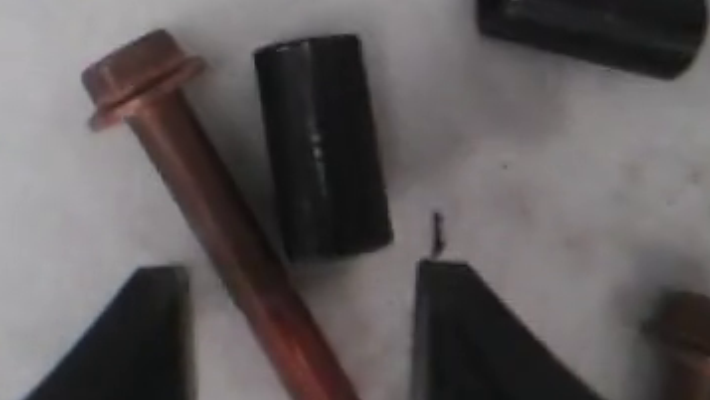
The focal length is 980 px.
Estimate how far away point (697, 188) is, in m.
0.164
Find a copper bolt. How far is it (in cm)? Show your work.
Position in the image: (136, 82)
Edges: (118, 53), (351, 382)
Apparent span = √((351 − 118)² + (382 − 53)²) = 403 px
Real span ≈ 6.0 cm
Distance from the camera = focal length × real span / apparent span = 980 × 6.0 / 403 = 14.6 cm
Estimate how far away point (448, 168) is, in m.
0.157
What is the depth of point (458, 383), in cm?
9.4
